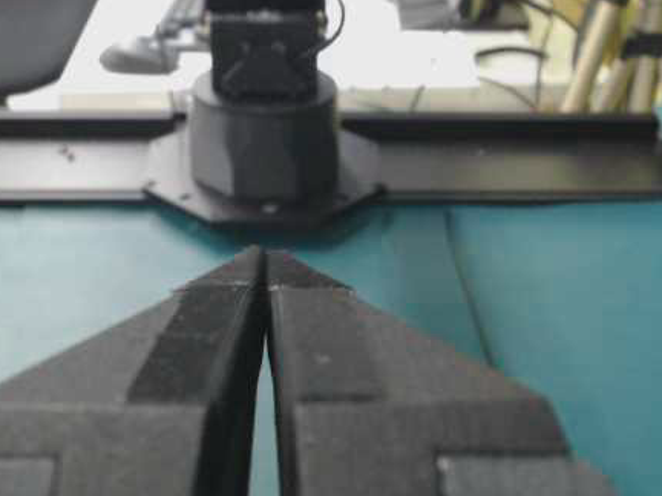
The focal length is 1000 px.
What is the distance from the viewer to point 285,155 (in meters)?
0.681

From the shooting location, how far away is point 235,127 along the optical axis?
2.199 feet

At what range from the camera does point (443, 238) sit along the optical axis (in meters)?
0.705

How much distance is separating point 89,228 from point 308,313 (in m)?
0.611

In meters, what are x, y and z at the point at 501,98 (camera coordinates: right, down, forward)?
(0.189, -0.166, 1.117)

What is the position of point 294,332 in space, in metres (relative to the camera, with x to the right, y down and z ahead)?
(-0.004, 0.010, 0.113)

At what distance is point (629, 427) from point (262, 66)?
0.315m

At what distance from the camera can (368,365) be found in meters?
0.101

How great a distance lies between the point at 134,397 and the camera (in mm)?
92

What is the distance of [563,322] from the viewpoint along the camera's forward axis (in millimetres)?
619

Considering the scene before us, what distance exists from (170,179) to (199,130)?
2.30 inches

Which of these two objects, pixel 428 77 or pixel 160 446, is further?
pixel 428 77

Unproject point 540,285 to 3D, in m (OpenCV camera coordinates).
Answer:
(0.136, 0.024, 0.656)

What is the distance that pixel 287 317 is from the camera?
0.119 meters

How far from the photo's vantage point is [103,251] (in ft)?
2.227

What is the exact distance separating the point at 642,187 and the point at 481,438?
738 mm

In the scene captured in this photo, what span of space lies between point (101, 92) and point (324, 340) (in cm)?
98.6

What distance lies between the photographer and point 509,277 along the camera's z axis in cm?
66.3

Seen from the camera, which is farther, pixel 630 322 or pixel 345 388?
pixel 630 322

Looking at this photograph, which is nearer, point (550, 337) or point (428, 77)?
point (550, 337)

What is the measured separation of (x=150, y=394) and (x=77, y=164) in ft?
2.432

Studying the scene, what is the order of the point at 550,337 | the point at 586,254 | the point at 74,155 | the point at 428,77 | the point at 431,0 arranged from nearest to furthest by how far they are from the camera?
1. the point at 550,337
2. the point at 586,254
3. the point at 74,155
4. the point at 428,77
5. the point at 431,0

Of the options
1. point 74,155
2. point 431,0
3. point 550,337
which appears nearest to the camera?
point 550,337
